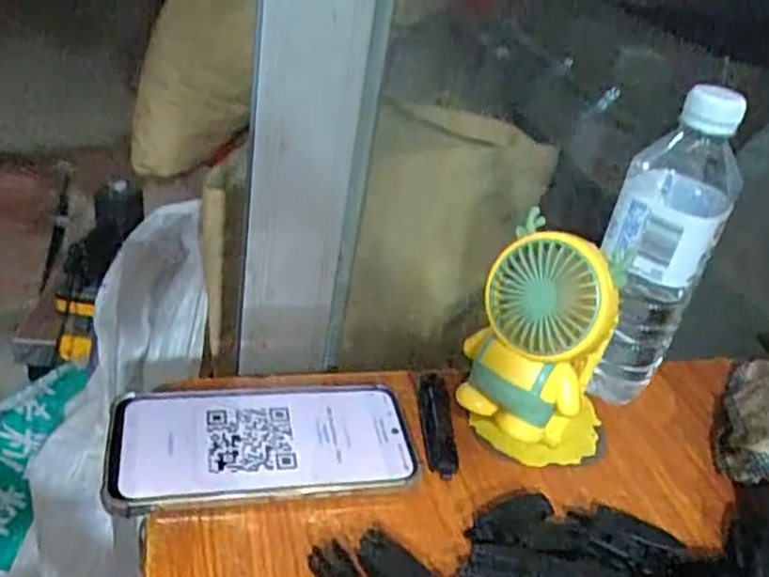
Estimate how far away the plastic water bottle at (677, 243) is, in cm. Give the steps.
Edge pixels: (728, 89), (589, 392)
Physical size across the line of sight ≈ 21.6 cm
Apparent size = √((728 − 589)² + (392 − 89)²) = 333 px
Focal length ≈ 730 px
Depth = focal length × physical size / apparent size = 730 × 21.6 / 333 = 47.4 cm
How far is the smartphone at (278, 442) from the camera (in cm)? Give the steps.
Edge pixels: (105, 458), (404, 422)
Physical size across the line of sight ≈ 17.1 cm
Apparent size = √((404 − 105)² + (458 − 422)²) = 301 px
Depth = focal length × physical size / apparent size = 730 × 17.1 / 301 = 41.5 cm
